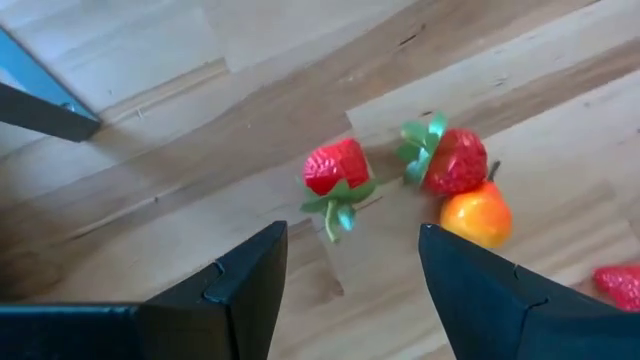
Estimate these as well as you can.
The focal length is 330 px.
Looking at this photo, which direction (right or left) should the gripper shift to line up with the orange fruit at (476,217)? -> right
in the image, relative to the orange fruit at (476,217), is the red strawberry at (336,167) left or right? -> left
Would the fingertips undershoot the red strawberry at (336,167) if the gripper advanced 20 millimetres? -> Yes
